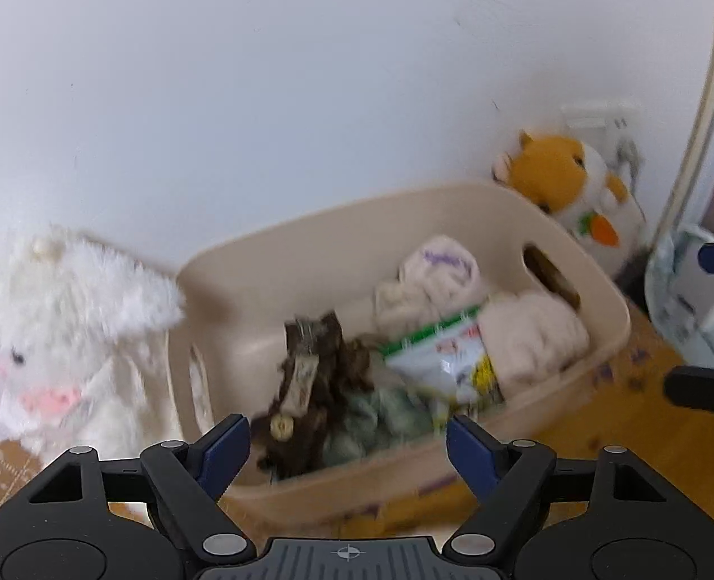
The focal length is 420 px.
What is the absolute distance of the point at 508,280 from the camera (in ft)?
1.267

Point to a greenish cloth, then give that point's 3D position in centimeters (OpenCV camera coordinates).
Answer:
(379,421), at (1.7, 9.6, 30.1)

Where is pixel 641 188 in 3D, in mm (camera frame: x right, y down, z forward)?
(436, -166, 533)

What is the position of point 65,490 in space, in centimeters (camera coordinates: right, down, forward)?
(-6.7, 4.4, 7.1)

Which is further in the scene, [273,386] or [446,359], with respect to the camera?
[273,386]

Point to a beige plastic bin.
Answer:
(599, 342)

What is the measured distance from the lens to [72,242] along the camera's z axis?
0.204m

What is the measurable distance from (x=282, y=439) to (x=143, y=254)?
0.172 metres

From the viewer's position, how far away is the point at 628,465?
0.077 metres

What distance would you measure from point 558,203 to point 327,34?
0.779 ft

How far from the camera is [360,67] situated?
273 mm

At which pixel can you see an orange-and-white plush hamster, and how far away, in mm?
(576,190), 333 mm

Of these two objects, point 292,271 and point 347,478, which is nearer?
point 347,478

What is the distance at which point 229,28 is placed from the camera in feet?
0.716

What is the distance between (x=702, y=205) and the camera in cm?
57.5

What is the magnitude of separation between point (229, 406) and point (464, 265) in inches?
9.02

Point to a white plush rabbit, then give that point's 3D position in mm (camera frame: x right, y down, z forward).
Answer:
(69,336), at (-160, 23, 196)

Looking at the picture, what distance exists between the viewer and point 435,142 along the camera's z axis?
0.344m

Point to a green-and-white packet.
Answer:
[441, 359]

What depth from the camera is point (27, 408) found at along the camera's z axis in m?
0.203

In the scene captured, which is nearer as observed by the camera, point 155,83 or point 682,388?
point 682,388

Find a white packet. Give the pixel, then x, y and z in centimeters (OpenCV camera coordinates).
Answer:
(700, 302), at (42.2, 0.4, 39.4)

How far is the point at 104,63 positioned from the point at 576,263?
35.5cm
